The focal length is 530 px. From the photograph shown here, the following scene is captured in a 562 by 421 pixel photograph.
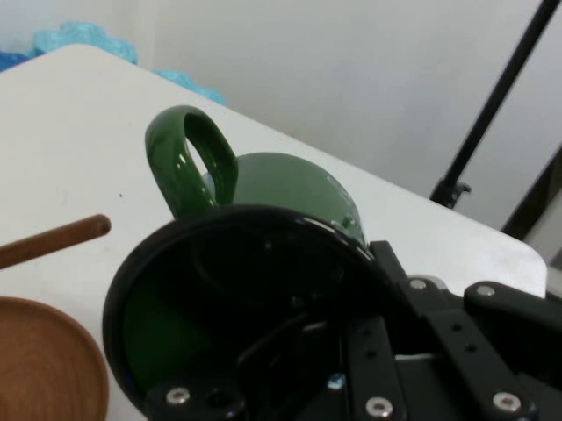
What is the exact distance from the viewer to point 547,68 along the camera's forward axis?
86.9 cm

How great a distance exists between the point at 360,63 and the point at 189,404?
90.6 centimetres

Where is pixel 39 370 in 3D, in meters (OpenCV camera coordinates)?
(-0.141, 0.094, 0.311)

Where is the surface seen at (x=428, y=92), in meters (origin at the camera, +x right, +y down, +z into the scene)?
(0.262, -0.209, 0.948)

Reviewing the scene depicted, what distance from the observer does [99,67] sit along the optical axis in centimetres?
61.7

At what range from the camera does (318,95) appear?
3.313 ft

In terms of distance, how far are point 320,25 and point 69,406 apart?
0.78 m

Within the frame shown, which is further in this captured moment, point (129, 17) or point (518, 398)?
point (129, 17)

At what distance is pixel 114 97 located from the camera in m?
0.58

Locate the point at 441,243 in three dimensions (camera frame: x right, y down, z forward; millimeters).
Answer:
(159, 33, 530)

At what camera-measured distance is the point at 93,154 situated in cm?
50.1

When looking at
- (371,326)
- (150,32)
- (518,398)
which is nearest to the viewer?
(518,398)

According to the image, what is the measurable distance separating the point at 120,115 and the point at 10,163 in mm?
130

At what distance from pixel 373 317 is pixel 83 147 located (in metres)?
0.44

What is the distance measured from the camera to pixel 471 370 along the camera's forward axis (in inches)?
3.99

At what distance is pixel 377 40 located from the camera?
3.005 ft

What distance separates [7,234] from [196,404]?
35.4 centimetres

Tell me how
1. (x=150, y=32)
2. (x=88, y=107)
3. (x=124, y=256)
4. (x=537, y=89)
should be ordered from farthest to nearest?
(x=150, y=32), (x=537, y=89), (x=88, y=107), (x=124, y=256)

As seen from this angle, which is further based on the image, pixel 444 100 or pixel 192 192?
pixel 444 100

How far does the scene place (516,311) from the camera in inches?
5.29

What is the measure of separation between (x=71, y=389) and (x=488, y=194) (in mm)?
910

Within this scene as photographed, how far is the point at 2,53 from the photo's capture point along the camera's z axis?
0.75 meters
